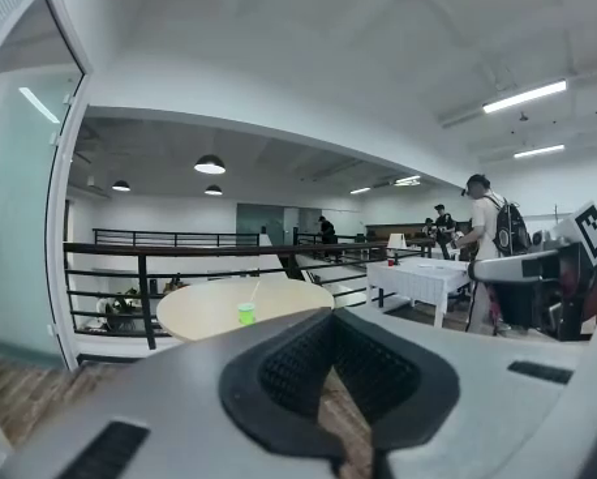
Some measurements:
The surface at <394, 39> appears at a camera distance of 1.68 m.
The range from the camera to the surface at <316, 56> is 2.04 m.
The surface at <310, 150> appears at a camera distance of 5.78 m.
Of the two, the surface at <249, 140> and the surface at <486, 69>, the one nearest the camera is the surface at <486, 69>.
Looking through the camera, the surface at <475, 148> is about 3.82 m away.
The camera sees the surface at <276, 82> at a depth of 1.85 m.
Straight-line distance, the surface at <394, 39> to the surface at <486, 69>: 1.71 m.
